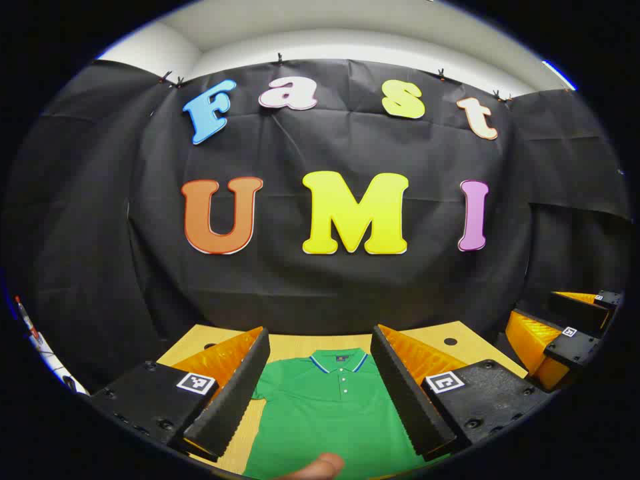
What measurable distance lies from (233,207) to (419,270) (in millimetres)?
678

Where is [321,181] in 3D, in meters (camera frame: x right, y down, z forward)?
(0.005, -0.216, 0.664)

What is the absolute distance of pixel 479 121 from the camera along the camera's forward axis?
566mm

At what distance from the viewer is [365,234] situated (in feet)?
2.20

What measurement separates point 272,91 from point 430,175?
72.5cm

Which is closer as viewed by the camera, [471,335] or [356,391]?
[356,391]

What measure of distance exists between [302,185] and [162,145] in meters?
0.65

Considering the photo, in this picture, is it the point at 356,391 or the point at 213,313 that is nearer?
the point at 356,391

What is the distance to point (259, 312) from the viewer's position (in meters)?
0.68

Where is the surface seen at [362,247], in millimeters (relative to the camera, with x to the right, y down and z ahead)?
(135, 25, 670)

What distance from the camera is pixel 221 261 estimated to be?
672 mm

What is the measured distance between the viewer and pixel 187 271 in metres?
0.67

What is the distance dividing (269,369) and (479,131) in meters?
1.21

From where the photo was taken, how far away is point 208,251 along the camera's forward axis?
668mm

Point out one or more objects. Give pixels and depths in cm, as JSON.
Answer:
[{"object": "small square black-and-white marker", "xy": [196, 383], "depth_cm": 5.7}]

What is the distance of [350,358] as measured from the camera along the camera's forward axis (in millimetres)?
530

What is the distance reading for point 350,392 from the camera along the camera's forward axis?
0.39m
